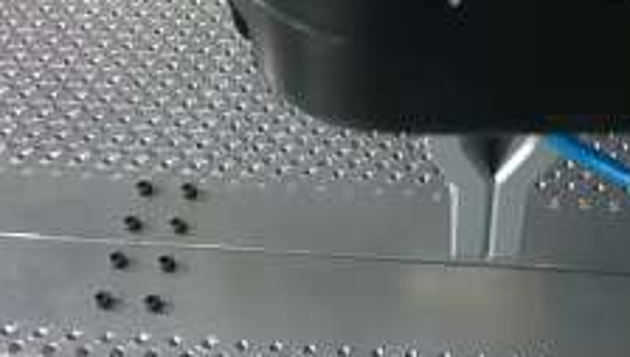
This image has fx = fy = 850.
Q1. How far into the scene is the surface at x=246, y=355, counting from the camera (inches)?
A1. 19.8 in

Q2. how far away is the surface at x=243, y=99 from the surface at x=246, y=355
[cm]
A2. 21.8 cm

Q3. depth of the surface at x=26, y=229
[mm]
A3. 581 mm

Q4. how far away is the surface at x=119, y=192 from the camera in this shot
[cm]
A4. 59.6 cm

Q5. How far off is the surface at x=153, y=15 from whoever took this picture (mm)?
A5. 723 mm

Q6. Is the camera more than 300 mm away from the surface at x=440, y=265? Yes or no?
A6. yes

